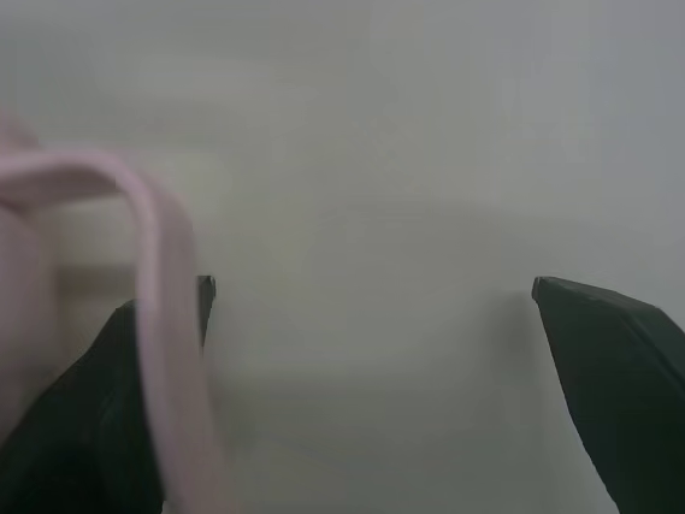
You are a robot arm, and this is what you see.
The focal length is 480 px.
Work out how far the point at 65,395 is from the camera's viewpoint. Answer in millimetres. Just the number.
62
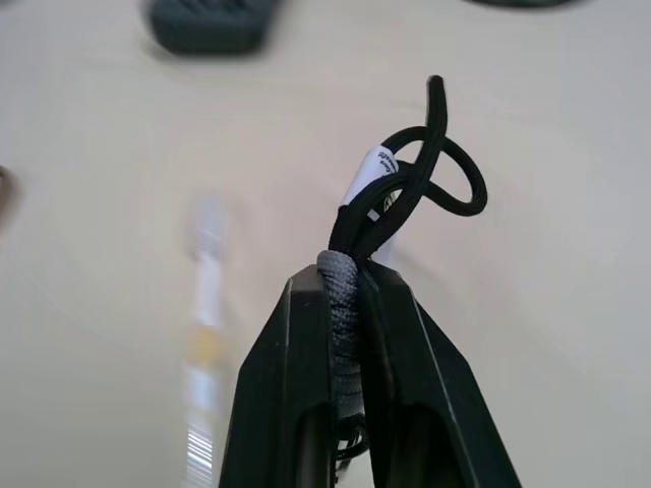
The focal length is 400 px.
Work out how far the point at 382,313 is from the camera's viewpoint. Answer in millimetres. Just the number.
70
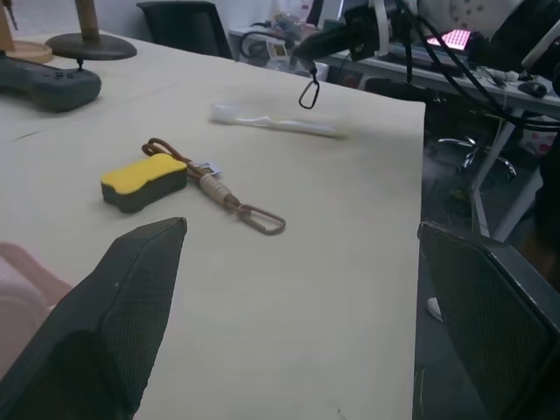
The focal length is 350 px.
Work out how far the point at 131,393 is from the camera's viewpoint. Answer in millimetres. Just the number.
66
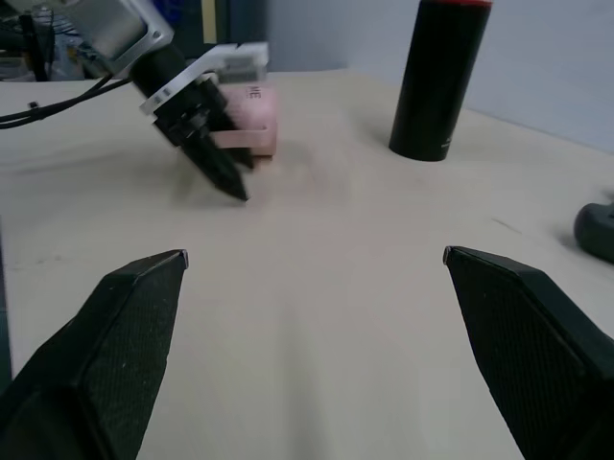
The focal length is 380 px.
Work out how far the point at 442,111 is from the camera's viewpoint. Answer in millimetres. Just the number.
410
